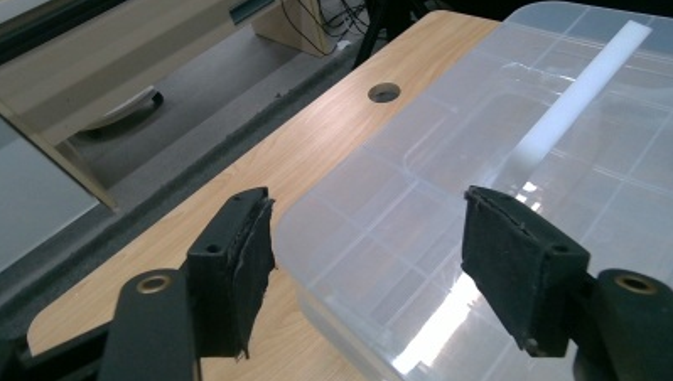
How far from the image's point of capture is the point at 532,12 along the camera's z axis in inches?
11.57

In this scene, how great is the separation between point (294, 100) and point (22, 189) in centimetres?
102.6

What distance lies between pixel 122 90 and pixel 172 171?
35.6 cm

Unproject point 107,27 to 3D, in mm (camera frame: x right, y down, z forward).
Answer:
(-731, -519, 1138)

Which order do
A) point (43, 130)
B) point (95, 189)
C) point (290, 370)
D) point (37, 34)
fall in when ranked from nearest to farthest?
point (290, 370) → point (37, 34) → point (43, 130) → point (95, 189)

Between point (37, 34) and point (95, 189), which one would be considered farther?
point (95, 189)

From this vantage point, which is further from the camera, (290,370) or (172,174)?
(172,174)

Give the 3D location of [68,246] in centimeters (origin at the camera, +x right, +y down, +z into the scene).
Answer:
(-98.3, 20.7, 130.5)

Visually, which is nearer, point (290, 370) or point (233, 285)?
point (233, 285)

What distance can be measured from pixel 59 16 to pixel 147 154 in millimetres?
743

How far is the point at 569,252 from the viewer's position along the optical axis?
0.070m

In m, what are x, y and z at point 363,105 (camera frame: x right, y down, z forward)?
(0.040, -0.128, 0.551)

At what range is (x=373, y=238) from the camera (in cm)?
20.0

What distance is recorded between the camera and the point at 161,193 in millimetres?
1401

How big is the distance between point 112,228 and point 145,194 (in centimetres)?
17.2

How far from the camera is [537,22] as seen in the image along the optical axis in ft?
0.949

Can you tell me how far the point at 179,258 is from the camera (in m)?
0.435

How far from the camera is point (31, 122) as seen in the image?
1099 mm

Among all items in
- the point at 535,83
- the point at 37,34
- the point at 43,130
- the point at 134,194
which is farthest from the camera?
the point at 134,194

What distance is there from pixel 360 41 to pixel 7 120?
4.670ft

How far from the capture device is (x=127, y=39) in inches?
46.99

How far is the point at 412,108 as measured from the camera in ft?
0.829

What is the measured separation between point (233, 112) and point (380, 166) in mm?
1538
